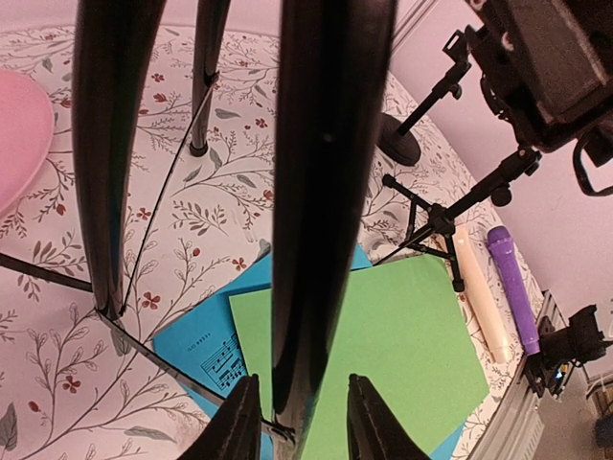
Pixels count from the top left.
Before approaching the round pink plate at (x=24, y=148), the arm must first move 24.7 cm left and 5.9 cm up.
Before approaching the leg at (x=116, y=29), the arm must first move 3.5 cm left and 10.0 cm up.
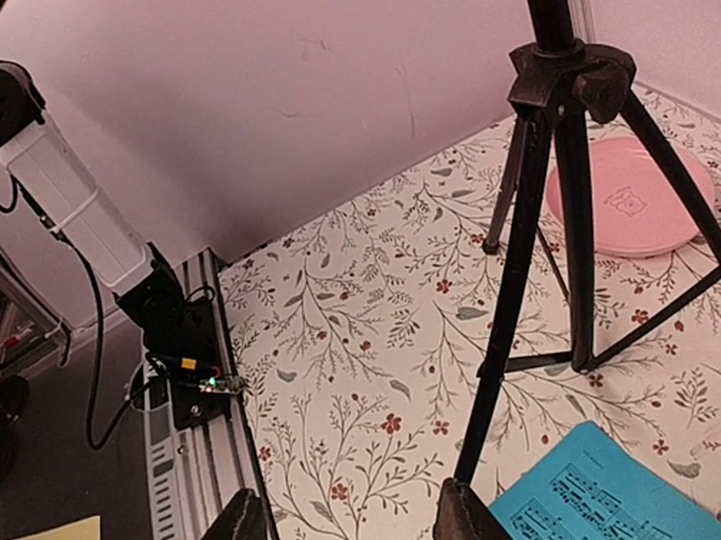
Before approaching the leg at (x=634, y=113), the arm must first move 14.1 cm right and 6.6 cm up.
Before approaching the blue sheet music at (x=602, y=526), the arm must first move 18.6 cm right and 20.8 cm down.
